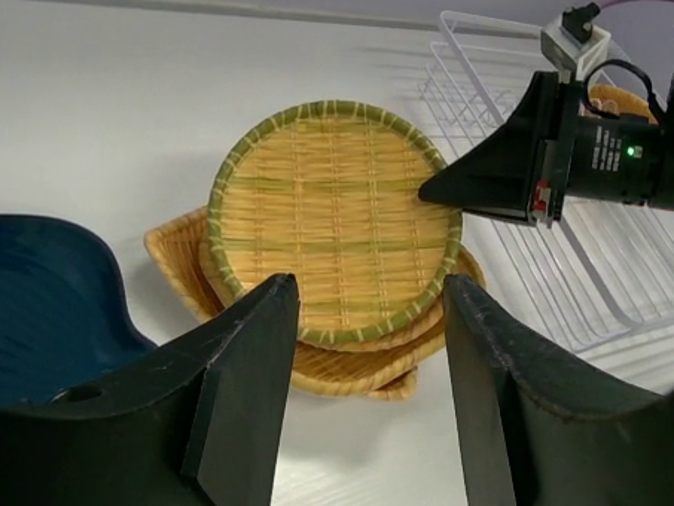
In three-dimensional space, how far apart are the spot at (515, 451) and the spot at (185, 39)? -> around 64.2cm
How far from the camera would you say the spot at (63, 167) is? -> around 48.6cm
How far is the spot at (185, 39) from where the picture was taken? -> around 62.8cm
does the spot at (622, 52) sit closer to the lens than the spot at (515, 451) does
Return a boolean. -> false
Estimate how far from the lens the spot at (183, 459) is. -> around 7.3cm
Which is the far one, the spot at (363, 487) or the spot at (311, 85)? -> the spot at (311, 85)
